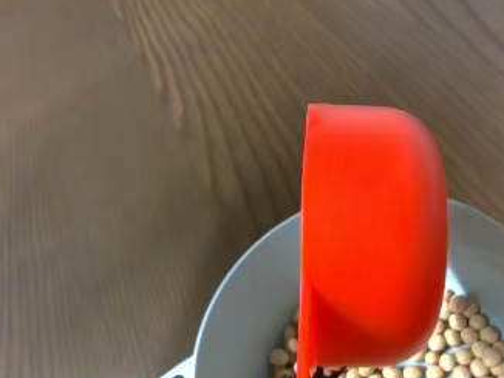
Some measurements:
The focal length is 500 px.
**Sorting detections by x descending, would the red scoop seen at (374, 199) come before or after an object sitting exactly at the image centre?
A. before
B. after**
A. before

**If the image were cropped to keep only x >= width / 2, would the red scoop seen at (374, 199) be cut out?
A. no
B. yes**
A. no

